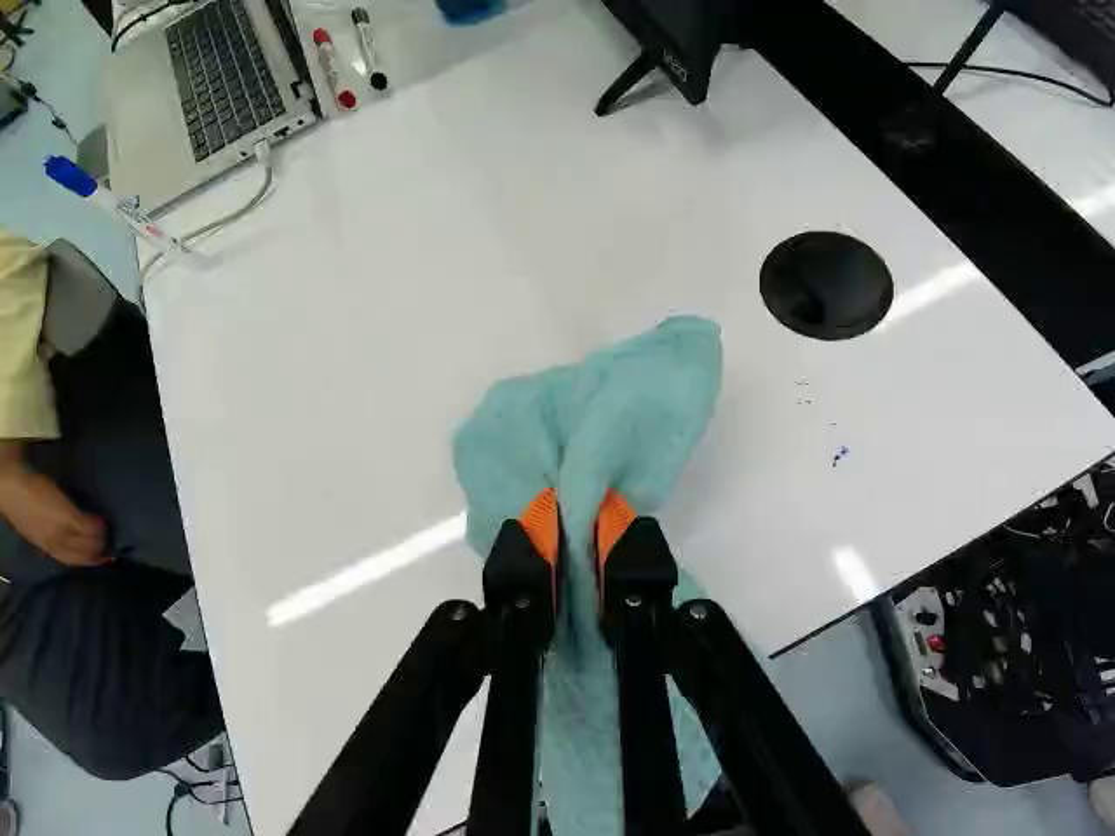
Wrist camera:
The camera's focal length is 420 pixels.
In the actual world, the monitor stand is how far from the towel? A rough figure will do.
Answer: 0.29 m
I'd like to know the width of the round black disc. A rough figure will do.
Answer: 0.09 m
